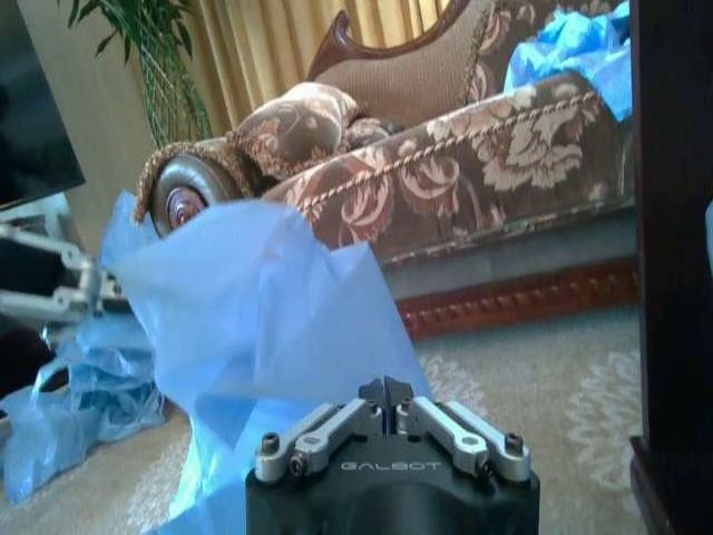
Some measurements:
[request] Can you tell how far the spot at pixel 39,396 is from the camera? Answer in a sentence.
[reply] The distance between the lens and the spot at pixel 39,396 is 116.4 cm.
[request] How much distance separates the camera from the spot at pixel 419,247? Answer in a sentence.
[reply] Relative to the camera, the spot at pixel 419,247 sits at a depth of 83.0 cm.
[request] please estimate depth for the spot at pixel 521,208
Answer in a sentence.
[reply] In camera coordinates, the spot at pixel 521,208 has a depth of 74.3 cm.
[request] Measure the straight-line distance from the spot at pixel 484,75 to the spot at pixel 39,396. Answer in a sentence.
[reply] Taking depth into account, the spot at pixel 484,75 and the spot at pixel 39,396 are 168.1 cm apart.
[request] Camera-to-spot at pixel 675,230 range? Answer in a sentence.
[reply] The spot at pixel 675,230 appears at a camera distance of 43.3 cm.
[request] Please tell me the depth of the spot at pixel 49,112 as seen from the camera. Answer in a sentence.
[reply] The spot at pixel 49,112 has a depth from the camera of 185.4 cm.
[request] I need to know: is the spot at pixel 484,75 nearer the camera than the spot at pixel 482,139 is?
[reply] no
